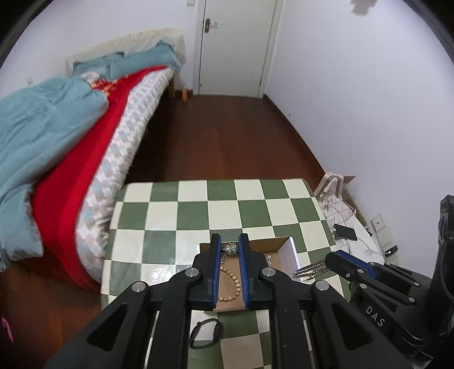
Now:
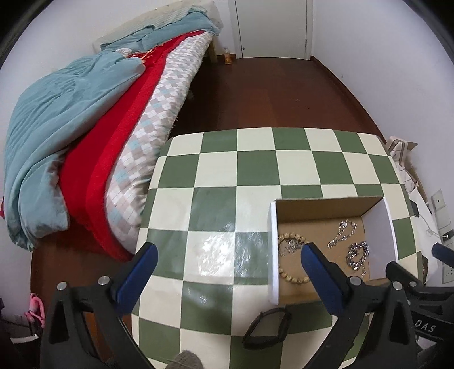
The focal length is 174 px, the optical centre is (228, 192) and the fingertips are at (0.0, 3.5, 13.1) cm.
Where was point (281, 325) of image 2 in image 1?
[215, 332]
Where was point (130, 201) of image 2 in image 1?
[95, 237]
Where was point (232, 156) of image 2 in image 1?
[173, 205]
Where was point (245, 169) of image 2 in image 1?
[183, 216]
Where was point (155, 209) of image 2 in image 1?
[115, 246]
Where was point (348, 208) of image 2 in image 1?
[262, 246]
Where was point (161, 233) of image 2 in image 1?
[122, 264]
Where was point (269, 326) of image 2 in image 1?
[206, 333]
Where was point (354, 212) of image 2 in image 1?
[269, 248]
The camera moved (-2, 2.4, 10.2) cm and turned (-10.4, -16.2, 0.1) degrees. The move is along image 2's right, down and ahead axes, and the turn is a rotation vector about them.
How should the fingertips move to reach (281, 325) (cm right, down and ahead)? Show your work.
Match in image 1: (215, 332)
Lens distortion: too large to triangulate
Estimated depth ~ 16.8 cm
Right of the camera ~ 6.9 cm
Down from the camera ~ 17.1 cm
Offset = (right, down, depth) - fingertips = (6.9, 17.1, 16.8) - (0.0, 3.5, 13.1) = (6.9, 13.6, 3.7) cm
Between the fingers? no
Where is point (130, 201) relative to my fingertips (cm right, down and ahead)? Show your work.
Match in image 1: (95, 237)
Lens distortion: too large to triangulate
Estimated depth ~ 31.0 cm
Right of the camera ~ -19.7 cm
Down from the camera ~ 1.8 cm
Offset = (right, down, depth) - fingertips = (-19.7, 1.8, 31.0) - (0.0, 3.5, 13.1) = (-19.7, -1.7, 17.9) cm
Between the fingers? no
